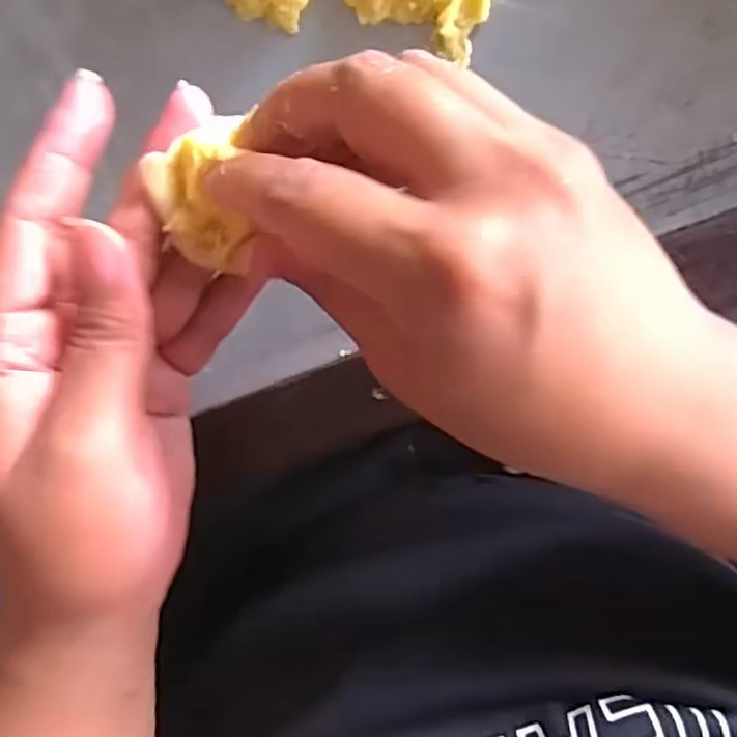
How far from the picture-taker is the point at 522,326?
0.540ft

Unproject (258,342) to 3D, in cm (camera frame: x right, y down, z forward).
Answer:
(-4.7, -1.1, 30.1)

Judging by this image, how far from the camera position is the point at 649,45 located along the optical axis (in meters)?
0.268

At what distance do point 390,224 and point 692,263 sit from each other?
0.530 feet

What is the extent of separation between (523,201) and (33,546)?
0.512 feet

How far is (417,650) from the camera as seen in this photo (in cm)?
26.5

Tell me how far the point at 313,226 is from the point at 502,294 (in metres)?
0.048

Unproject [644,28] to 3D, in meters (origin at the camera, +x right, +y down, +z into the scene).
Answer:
(0.103, -0.128, 0.268)

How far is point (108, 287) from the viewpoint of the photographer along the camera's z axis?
198 mm

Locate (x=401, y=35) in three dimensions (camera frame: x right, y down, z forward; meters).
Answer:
(0.013, -0.131, 0.278)

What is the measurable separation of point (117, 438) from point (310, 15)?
186 mm

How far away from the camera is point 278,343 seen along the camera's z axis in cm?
29.9

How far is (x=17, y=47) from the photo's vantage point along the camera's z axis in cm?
29.3

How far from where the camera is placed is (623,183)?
0.279 m

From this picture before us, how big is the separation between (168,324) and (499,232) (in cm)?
12.7

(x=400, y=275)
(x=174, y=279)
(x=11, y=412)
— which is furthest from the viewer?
(x=174, y=279)

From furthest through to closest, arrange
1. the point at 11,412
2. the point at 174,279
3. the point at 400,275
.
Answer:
the point at 174,279 > the point at 11,412 > the point at 400,275

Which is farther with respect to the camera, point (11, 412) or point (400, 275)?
point (11, 412)

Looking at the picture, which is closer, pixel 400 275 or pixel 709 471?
pixel 400 275

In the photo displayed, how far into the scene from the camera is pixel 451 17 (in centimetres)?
26.8

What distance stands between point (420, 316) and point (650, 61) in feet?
0.573

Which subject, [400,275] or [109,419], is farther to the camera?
[109,419]

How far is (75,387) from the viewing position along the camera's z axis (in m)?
0.196
